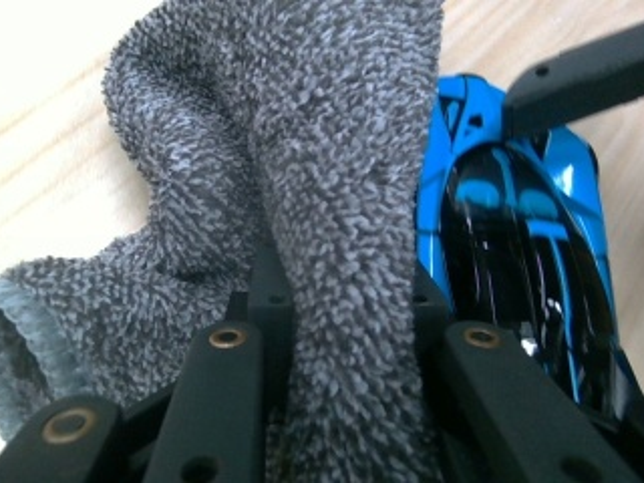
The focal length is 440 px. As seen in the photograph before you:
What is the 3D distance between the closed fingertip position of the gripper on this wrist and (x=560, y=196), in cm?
7.3

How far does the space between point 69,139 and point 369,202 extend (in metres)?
0.091

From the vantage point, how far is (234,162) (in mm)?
97

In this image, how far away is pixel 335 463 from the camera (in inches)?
2.55

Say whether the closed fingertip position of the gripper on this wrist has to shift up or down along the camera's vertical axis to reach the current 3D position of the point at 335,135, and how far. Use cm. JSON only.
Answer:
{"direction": "up", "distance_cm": 2.6}

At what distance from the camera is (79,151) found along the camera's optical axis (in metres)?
0.115

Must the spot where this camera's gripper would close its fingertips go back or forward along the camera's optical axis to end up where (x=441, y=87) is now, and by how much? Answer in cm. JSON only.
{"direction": "forward", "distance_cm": 2.5}

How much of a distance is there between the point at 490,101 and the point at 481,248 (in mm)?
57

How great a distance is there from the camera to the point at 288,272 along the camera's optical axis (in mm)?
78

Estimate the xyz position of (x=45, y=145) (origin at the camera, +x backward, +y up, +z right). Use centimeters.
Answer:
(-11.3, 2.6, -7.5)

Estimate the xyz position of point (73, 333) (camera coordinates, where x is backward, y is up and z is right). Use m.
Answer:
(-0.079, -0.017, -0.047)

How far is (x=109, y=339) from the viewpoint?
83 mm

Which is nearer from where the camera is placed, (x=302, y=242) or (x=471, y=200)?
(x=302, y=242)

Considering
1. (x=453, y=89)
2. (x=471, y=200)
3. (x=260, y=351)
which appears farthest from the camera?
(x=453, y=89)

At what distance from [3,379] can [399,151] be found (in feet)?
0.287

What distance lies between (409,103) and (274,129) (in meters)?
0.025

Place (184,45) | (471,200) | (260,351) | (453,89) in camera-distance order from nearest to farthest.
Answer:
(260,351) < (184,45) < (471,200) < (453,89)

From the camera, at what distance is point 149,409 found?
0.204 feet

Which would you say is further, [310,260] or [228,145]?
[228,145]

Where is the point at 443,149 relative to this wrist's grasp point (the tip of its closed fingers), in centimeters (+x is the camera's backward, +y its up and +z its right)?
(-1.1, 3.3, 3.3)

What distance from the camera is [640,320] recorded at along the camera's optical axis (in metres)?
0.157

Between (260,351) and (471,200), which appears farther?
(471,200)

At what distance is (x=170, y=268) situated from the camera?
9.4 cm

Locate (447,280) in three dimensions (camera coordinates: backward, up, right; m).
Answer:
(-0.108, -0.009, 0.030)

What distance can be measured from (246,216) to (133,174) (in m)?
0.043

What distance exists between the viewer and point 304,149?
0.255ft

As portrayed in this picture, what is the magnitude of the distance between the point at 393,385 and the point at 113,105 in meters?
0.087
